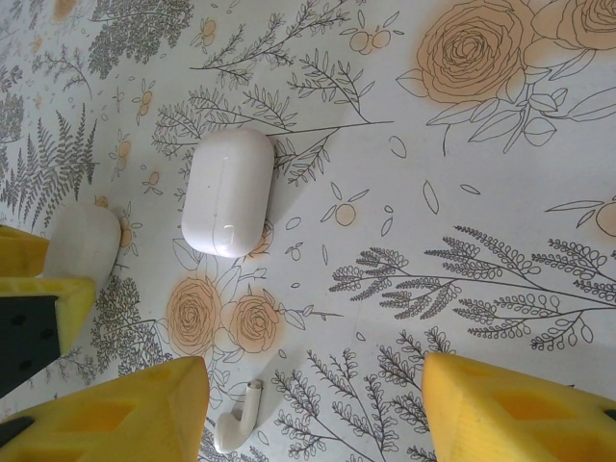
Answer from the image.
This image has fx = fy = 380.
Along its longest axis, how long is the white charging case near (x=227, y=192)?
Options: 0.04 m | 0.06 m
0.06 m
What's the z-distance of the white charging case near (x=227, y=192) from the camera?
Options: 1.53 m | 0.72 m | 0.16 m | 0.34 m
0.16 m
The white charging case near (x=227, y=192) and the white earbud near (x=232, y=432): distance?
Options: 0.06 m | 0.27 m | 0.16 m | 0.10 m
0.10 m
